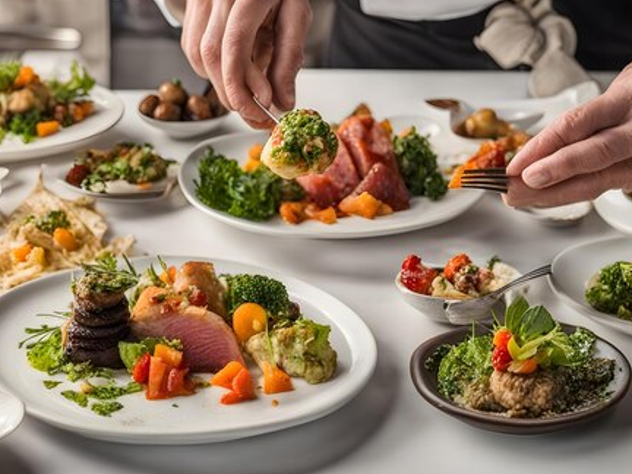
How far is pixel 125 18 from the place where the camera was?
5.67 metres

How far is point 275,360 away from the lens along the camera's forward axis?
6.44 feet

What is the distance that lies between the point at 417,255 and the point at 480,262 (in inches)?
6.6

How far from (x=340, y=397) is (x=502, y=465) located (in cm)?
27

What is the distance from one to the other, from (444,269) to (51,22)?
3671 mm

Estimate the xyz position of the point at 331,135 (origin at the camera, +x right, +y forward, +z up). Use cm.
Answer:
(3, 222, 19)

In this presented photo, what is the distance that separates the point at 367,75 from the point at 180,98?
2.21 feet

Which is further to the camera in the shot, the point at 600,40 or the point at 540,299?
the point at 600,40

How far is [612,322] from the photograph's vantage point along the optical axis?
7.02ft

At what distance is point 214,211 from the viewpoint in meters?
2.50

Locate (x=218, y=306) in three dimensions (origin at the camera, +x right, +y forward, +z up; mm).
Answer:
(-173, 2105, -124)

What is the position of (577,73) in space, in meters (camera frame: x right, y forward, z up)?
(0.70, 3.22, 0.44)

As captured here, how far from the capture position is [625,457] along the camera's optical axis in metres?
1.87

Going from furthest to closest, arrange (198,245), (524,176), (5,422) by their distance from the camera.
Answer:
(198,245), (524,176), (5,422)

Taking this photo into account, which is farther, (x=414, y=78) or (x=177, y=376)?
(x=414, y=78)

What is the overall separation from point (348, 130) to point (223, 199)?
337mm

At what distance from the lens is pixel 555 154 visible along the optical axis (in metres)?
2.06

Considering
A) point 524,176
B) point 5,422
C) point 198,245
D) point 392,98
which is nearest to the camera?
point 5,422

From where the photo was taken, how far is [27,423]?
187 centimetres

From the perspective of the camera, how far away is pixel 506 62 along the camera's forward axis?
3316 millimetres

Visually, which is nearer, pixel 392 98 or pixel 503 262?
pixel 503 262

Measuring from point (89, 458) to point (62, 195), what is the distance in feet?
3.18

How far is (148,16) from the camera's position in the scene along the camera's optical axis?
18.5 feet
